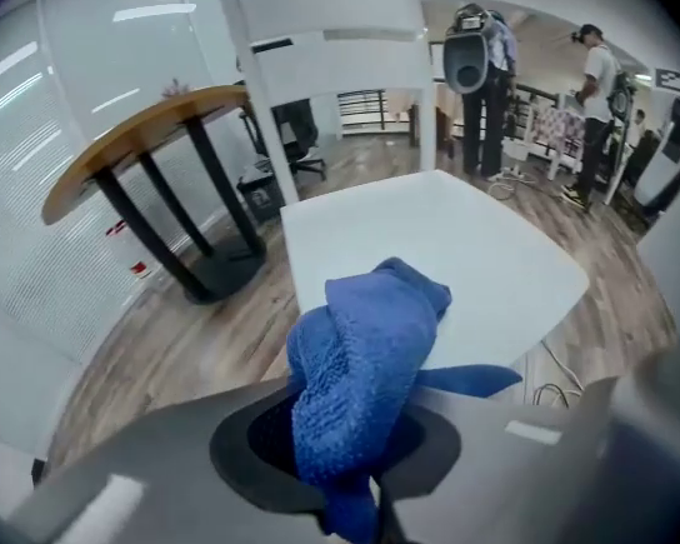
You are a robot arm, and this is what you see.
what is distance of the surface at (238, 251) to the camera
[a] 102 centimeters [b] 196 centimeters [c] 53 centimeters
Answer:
a
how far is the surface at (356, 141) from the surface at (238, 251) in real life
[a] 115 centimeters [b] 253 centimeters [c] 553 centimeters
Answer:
b
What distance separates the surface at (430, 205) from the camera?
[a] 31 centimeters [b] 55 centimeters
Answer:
a
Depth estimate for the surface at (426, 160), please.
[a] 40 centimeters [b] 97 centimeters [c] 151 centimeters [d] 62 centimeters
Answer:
a
